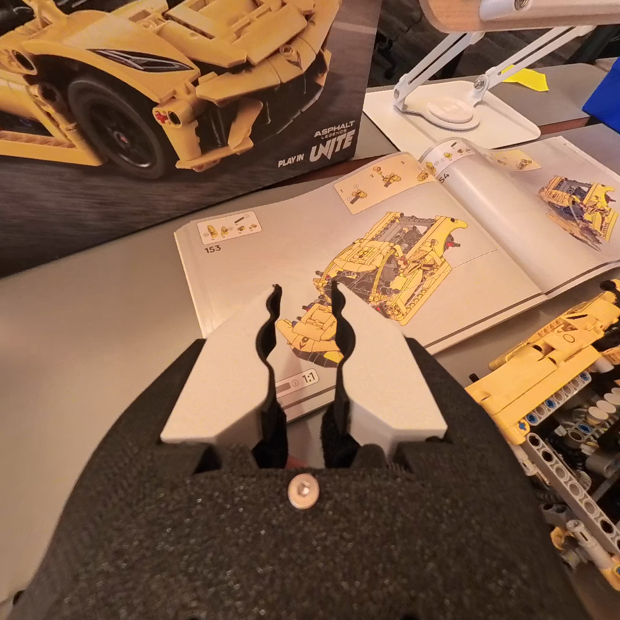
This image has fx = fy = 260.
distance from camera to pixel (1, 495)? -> 14.2 centimetres
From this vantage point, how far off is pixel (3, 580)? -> 12.7 centimetres
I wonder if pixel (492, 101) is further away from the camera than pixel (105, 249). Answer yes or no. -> yes
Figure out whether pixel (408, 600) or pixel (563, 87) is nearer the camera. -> pixel (408, 600)
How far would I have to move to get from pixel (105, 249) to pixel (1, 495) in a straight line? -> 17.4 centimetres
